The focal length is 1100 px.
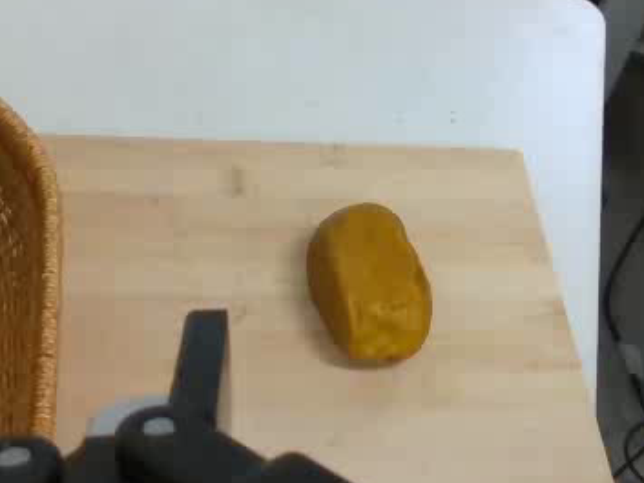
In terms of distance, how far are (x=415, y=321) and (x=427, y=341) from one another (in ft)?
0.131

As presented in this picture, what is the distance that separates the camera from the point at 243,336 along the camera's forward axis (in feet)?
1.964

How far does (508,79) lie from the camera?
794 mm

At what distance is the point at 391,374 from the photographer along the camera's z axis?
600mm

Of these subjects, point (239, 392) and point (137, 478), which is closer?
point (137, 478)

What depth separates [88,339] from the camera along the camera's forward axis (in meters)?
0.582

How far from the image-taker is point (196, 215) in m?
0.645

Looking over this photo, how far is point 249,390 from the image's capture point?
579mm

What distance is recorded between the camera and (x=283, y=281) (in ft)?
2.056

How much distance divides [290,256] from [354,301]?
7.6 cm

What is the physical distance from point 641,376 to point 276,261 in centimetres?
84.5

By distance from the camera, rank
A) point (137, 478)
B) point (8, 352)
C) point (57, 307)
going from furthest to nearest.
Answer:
point (8, 352) → point (57, 307) → point (137, 478)

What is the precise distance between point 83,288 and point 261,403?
0.387 feet

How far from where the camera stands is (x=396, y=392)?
594 millimetres

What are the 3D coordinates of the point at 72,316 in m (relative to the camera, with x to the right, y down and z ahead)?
(-0.134, 0.040, 0.590)

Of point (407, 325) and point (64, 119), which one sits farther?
point (64, 119)

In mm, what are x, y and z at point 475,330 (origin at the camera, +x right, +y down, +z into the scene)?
(87, 51, 629)

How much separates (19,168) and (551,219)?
339mm

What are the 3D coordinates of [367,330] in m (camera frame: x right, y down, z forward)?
(0.024, 0.047, 0.575)

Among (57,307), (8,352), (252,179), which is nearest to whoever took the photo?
(57,307)

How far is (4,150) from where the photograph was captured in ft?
1.883

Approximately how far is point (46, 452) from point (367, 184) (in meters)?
0.560

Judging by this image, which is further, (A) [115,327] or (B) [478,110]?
(B) [478,110]
